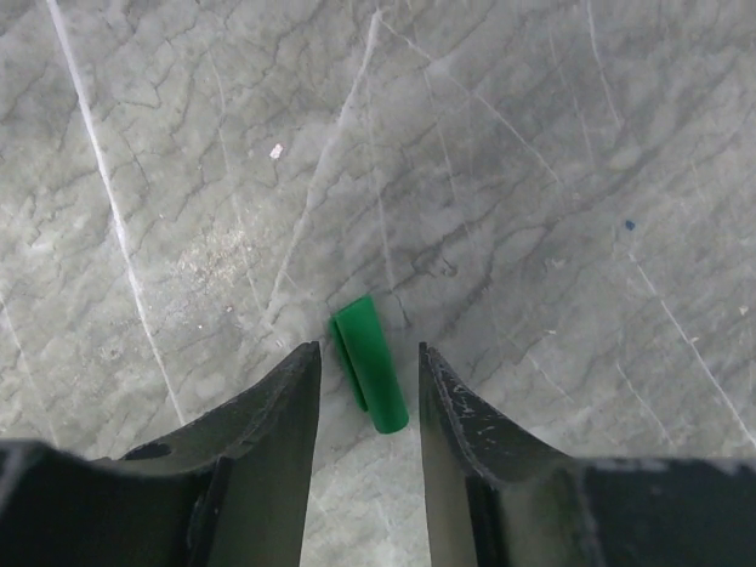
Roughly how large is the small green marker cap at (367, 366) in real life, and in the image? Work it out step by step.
Physical size ≈ 4.2 cm
Edges: (348, 306), (390, 433)
Size in pixels = √((390 - 348)² + (433 - 306)²) = 134 px
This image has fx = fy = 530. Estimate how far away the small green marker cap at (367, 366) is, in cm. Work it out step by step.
Depth = focal length · physical size / size in pixels = 530 · 4.2 / 134 = 16.6 cm
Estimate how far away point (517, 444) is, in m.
0.079
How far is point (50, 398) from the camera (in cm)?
16.0
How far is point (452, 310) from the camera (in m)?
0.161
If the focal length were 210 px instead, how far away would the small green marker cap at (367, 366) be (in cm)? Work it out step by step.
Depth = focal length · physical size / size in pixels = 210 · 4.2 / 134 = 6.6 cm
